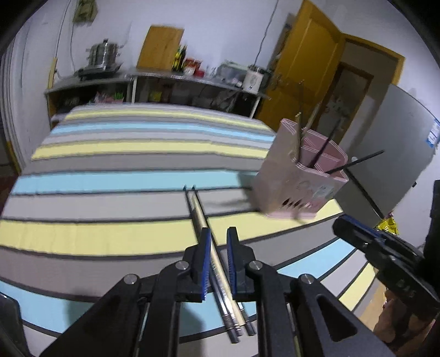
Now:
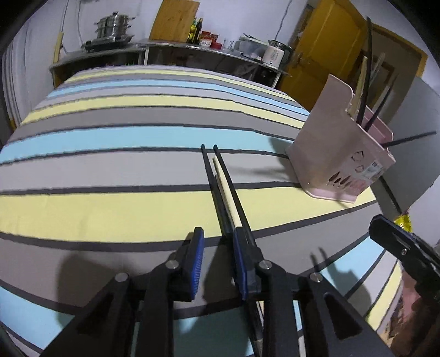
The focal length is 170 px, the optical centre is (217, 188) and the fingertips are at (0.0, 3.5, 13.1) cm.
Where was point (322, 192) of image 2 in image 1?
[279, 214]
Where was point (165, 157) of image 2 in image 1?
[158, 197]
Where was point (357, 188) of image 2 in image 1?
[314, 207]
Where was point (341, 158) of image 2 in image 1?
[290, 187]
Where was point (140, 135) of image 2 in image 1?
[139, 179]
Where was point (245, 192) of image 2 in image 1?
[215, 220]
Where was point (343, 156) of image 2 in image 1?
[291, 186]
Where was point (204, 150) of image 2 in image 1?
[185, 190]
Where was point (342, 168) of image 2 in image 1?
[291, 195]
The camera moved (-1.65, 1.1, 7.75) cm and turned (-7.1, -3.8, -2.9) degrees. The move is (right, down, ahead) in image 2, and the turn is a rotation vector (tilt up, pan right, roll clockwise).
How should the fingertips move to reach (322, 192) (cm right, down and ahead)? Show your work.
In image 1: (279, 214)
Lens distortion: too large to triangulate
Depth by eye ≈ 19.3 cm
Right of the camera ≈ 13.8 cm
Down from the camera ≈ 0.6 cm
Offset = (right, down, depth) - fingertips = (13.8, 0.6, 19.3) - (0.0, 3.5, 13.1) = (13.8, -2.9, 6.2) cm
Is that point where the fingertips would close? no
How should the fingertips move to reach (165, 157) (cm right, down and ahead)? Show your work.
In image 1: (158, 197)
Lens distortion: too large to triangulate
Depth by eye ≈ 16.7 cm
Right of the camera ≈ -5.3 cm
Down from the camera ≈ -3.2 cm
Offset = (right, down, depth) - fingertips = (-5.3, -3.2, 16.7) - (0.0, 3.5, 13.1) = (-5.3, -6.7, 3.6) cm
Is that point where the fingertips would close? no
